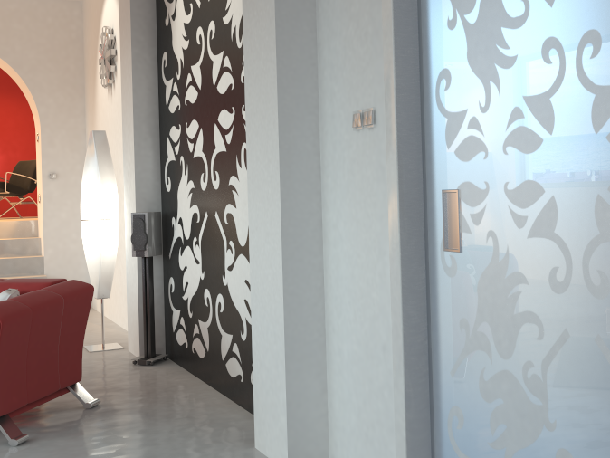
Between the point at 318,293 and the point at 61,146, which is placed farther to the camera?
the point at 61,146

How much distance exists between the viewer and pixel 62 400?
16.1 ft

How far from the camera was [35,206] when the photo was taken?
11732 mm

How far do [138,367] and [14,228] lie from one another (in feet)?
13.8

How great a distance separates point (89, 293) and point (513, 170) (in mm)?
3031

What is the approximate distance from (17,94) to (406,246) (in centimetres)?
995

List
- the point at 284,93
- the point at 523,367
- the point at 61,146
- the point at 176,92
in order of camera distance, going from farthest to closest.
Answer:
the point at 61,146, the point at 176,92, the point at 284,93, the point at 523,367

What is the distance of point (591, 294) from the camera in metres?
2.27

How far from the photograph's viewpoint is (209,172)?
16.5ft

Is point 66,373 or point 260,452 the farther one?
point 66,373

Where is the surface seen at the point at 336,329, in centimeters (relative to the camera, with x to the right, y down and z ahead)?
(13, 44, 351)

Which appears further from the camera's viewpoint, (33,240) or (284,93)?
(33,240)

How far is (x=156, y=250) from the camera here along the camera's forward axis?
5913 millimetres

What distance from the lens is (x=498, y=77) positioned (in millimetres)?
2575

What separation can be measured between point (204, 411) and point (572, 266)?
2.77 meters

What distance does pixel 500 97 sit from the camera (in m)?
2.57

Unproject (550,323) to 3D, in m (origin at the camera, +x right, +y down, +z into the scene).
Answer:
(0.73, 0.28, 2.42)

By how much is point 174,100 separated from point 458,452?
11.8 feet

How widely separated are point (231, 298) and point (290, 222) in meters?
1.35

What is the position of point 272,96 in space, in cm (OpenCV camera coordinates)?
(-14, -59, 352)

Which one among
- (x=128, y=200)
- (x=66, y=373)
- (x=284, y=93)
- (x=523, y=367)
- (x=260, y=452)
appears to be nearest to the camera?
(x=523, y=367)

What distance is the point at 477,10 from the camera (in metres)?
2.65

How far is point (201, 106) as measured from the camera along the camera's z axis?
16.8 feet
